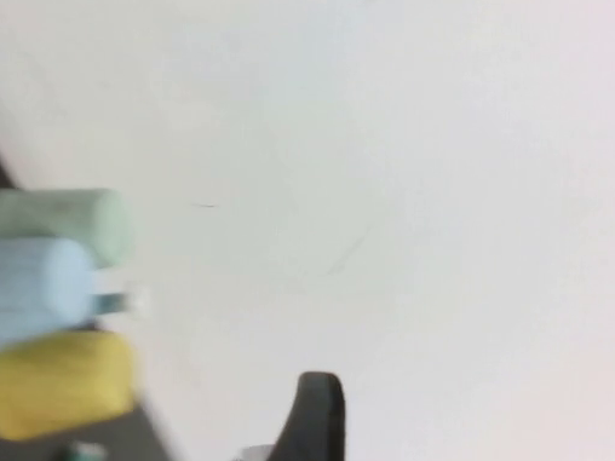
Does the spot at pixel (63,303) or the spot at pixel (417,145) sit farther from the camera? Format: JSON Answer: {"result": "spot at pixel (417,145)"}
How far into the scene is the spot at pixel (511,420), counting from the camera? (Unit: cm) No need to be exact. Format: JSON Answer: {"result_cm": 83}
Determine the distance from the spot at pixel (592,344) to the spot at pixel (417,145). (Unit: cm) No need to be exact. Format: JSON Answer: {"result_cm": 29}
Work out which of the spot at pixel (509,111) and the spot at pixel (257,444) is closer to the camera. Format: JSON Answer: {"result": "spot at pixel (509,111)"}
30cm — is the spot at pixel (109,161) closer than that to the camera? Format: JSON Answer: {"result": false}
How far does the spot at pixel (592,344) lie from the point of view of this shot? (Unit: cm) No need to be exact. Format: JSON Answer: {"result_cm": 75}
